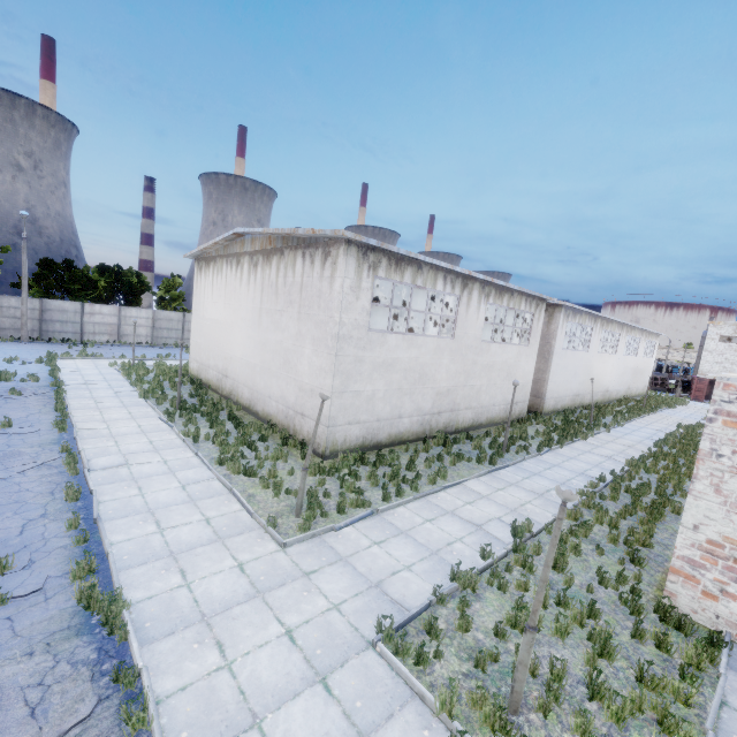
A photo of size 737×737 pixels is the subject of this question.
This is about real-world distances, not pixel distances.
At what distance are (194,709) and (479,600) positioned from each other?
17.3ft

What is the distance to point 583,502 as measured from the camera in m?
12.3

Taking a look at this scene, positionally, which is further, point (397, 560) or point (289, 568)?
point (397, 560)

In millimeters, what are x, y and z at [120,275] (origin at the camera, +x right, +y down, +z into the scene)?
(-26685, -9968, 39625)

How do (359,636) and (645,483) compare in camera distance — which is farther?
(645,483)

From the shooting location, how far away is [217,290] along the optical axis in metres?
21.6

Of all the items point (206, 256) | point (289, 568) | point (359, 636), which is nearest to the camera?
point (359, 636)

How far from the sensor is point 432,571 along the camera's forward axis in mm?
8188

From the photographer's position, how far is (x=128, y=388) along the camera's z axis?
20219mm

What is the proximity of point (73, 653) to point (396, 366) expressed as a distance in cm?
1217

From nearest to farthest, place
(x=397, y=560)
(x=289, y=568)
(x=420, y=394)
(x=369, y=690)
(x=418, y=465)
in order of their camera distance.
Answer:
(x=369, y=690) → (x=289, y=568) → (x=397, y=560) → (x=418, y=465) → (x=420, y=394)

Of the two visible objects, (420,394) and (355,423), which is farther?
(420,394)

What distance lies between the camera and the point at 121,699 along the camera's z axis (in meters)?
4.88

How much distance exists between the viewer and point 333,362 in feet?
43.4

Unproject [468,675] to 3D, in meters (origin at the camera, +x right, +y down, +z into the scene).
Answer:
(1.57, 4.85, 5.82)

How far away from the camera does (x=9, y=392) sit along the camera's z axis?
16.8m

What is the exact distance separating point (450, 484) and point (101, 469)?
10.9m

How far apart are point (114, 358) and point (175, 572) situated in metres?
26.7

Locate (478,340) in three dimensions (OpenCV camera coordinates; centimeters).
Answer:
(572, -147, 1916)

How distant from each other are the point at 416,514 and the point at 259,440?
7186 millimetres

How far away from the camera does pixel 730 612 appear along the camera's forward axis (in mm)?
7266

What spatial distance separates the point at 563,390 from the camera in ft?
93.1

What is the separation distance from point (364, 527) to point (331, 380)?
5422 millimetres
